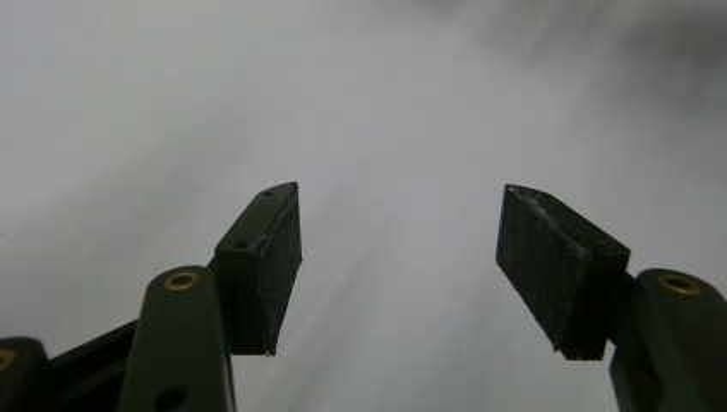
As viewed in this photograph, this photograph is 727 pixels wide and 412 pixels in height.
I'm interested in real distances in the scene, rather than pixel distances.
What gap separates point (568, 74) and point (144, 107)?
0.850 ft

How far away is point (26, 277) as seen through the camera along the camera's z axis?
154 millimetres

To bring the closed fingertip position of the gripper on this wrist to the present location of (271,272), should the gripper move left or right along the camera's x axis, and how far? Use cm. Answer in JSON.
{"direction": "left", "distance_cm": 3.0}

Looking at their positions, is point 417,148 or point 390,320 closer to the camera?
point 390,320

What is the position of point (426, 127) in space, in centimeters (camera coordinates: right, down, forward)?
(3.6, -4.5, 21.4)

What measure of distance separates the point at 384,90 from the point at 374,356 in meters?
0.147

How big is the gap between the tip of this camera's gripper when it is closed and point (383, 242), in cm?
7.1

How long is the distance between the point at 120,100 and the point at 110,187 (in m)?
0.052

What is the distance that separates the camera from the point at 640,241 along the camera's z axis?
20.1cm

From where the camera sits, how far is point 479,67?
0.239 meters

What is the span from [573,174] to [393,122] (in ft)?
0.354

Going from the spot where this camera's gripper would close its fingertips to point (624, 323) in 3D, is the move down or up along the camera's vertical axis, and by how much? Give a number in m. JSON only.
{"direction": "down", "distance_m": 0.020}

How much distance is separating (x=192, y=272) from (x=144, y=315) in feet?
0.042

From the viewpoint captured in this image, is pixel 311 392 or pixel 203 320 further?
pixel 311 392

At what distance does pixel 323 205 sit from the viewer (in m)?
0.185

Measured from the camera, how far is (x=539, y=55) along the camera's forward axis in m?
0.251

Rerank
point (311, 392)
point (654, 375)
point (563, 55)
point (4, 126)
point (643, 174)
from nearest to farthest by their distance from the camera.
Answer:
point (654, 375) < point (311, 392) < point (4, 126) < point (643, 174) < point (563, 55)

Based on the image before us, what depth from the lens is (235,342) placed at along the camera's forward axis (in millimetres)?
77

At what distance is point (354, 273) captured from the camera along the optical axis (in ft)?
0.567

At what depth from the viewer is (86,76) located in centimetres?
19.9

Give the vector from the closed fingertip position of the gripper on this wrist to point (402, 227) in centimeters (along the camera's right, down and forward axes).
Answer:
(0.9, 0.9, 7.4)

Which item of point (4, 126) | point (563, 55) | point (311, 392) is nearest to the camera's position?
point (311, 392)

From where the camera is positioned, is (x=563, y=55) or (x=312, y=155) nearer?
(x=312, y=155)

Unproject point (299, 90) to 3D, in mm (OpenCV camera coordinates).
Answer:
(-37, -66, 213)

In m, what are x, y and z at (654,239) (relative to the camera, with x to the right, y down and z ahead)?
(0.160, 0.018, 0.203)

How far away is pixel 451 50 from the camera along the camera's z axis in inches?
9.55

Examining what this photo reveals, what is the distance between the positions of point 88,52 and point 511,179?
9.68 inches
